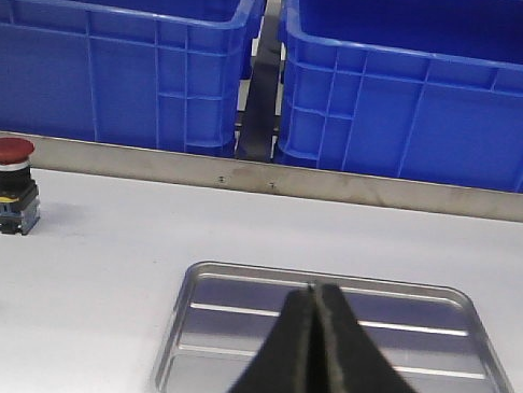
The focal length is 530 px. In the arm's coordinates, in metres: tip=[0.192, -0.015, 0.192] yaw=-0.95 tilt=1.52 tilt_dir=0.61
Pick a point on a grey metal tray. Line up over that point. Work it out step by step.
Grey metal tray: pixel (234, 285)
Where the gripper would land: below the image
Offset right in the image ≈ -0.046 m
Offset up in the image ≈ 0.267 m
Image right, in the arm's axes = (cos(yaw), sin(yaw)) = (cos(-0.95), sin(-0.95)) = (0.582, -0.813)
Image up, in the arm's axes = (-sin(yaw), cos(yaw)) = (0.813, 0.582)
Move = offset right * image right + offset up * image up = -0.046 * (0.582, -0.813) + 0.267 * (0.813, 0.582) = (0.190, 0.193) m
Target = tip + move = (0.192, -0.015) + (0.190, 0.193) = (0.382, 0.178) m
Length of the move = sqrt(0.190^2 + 0.193^2) = 0.271 m
Lined up to begin with (within 0.02 m)? 0.271 >= 0.02, so no
